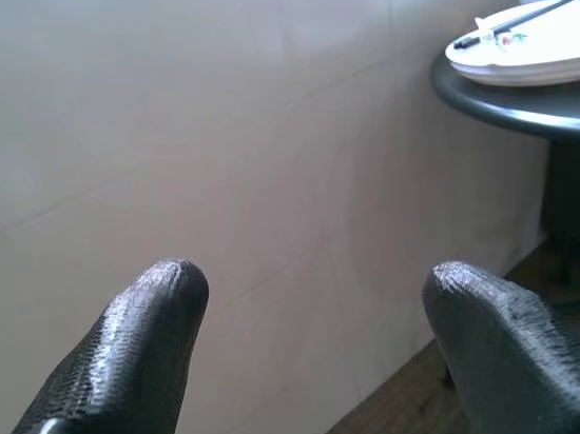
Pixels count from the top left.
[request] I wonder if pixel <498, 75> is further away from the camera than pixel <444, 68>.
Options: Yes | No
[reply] No
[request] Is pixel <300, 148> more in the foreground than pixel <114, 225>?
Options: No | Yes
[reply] No
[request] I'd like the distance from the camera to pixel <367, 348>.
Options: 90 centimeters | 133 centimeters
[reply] 90 centimeters
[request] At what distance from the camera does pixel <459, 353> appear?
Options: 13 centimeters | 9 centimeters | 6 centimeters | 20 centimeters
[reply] 9 centimeters
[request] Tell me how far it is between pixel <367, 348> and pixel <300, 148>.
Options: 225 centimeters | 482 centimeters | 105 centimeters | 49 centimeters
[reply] 49 centimeters
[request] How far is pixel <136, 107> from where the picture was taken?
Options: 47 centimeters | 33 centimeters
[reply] 47 centimeters
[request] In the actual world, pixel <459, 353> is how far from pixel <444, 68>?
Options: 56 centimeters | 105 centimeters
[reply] 56 centimeters
